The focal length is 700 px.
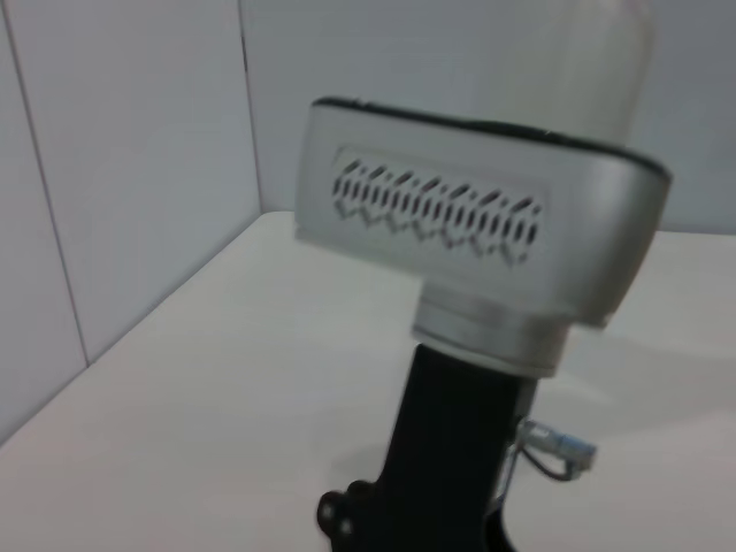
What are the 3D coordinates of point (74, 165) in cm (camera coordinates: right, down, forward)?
(-22.8, -9.1, 56.3)

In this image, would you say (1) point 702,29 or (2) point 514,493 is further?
(1) point 702,29

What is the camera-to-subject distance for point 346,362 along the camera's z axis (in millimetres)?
596

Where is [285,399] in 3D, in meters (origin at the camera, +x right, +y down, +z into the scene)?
(-0.059, 0.095, 0.549)

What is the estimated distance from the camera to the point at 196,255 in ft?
2.535

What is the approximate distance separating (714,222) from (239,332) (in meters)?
0.565

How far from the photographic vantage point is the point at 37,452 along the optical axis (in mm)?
501

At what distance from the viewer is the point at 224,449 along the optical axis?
1.636 ft

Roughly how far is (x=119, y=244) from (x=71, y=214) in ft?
0.228

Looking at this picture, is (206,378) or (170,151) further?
(170,151)

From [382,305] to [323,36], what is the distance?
342 millimetres

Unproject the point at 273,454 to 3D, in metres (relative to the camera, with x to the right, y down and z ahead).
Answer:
(-0.061, 0.123, 0.491)

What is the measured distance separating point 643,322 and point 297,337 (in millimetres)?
317

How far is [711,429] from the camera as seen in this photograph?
50.5 cm

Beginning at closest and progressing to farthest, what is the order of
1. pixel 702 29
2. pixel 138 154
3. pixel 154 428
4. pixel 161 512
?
pixel 161 512
pixel 154 428
pixel 138 154
pixel 702 29

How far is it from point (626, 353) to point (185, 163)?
46.7 cm

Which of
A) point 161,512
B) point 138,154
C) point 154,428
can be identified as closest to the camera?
point 161,512

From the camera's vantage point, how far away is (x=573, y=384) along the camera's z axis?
0.559m

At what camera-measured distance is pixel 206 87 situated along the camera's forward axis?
0.765 meters

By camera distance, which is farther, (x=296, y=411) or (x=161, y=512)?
(x=296, y=411)

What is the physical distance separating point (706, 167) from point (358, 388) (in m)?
0.505

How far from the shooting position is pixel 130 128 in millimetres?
633

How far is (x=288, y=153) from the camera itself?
899mm
